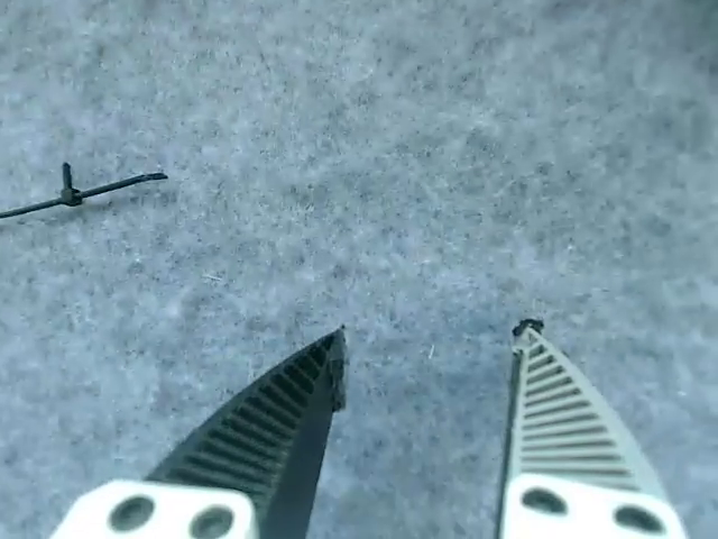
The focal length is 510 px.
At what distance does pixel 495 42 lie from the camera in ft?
0.440

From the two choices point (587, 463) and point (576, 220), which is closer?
point (587, 463)

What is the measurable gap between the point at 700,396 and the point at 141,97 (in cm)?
17.5

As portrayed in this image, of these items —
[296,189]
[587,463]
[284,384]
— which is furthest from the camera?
[296,189]

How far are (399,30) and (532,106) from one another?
0.042 m

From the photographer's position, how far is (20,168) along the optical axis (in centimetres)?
17.1

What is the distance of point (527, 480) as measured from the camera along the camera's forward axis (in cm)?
7.6

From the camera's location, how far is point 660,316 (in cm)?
12.1

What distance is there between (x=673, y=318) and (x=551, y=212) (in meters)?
0.037

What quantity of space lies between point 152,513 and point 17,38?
177 millimetres

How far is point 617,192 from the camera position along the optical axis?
0.125 m

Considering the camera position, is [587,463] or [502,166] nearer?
[587,463]

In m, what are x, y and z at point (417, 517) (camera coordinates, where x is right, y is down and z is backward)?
(0.016, 0.065, -0.133)

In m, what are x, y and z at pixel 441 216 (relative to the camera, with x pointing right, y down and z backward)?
(0.022, -0.014, -0.135)

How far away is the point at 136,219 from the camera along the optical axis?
0.520 feet

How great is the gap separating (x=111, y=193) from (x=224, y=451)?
10.5 cm

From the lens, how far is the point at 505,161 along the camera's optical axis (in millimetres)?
132

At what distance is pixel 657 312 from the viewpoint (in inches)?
4.78

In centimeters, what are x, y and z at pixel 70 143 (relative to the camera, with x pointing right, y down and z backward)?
(-9.4, -4.1, -16.7)

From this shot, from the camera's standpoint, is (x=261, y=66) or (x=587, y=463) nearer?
(x=587, y=463)

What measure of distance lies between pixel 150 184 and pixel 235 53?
4.8cm

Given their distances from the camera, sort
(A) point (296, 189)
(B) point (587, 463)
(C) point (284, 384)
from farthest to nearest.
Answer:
(A) point (296, 189) → (C) point (284, 384) → (B) point (587, 463)

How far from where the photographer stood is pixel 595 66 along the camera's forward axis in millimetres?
128
